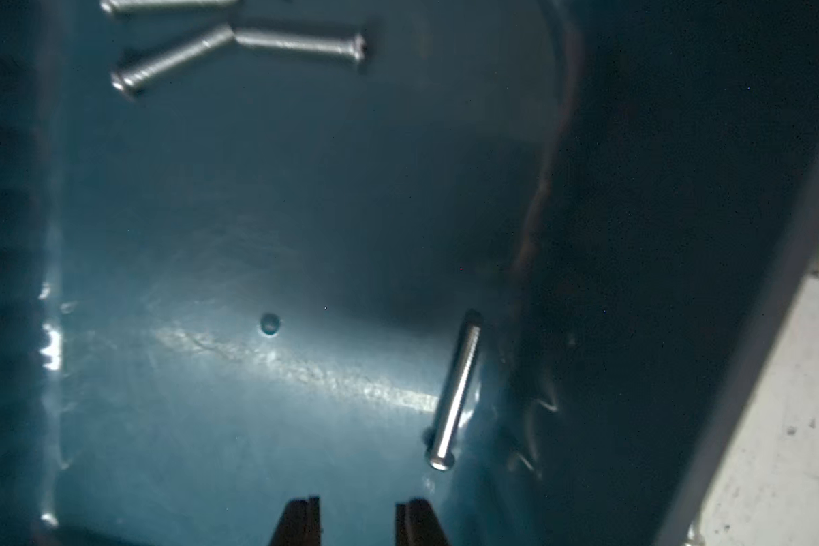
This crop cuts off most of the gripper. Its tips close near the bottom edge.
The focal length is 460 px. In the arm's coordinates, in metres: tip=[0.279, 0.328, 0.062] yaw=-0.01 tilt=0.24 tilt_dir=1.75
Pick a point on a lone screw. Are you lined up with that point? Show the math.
Lone screw: pixel (455, 397)
Spot straight below the gripper: (382, 402)
Offset right in the image ≈ 0.022 m
Offset up in the image ≈ 0.003 m
Image right, in the arm's axes = (cos(yaw), sin(yaw)) = (cos(-0.01), sin(-0.01)) = (1.000, -0.010)
Image up, in the arm's axes = (-sin(yaw), cos(yaw)) = (0.010, 1.000)
Move = offset right * image right + offset up * image up = 0.022 * (1.000, -0.010) + 0.003 * (0.010, 1.000) = (0.022, 0.003) m
Target = tip + move = (0.279, 0.328) + (0.022, 0.003) = (0.301, 0.331) m
Distance to move = sqrt(0.022^2 + 0.003^2) = 0.022 m
Lined up (within 0.02 m)? 0.022 >= 0.02, so no
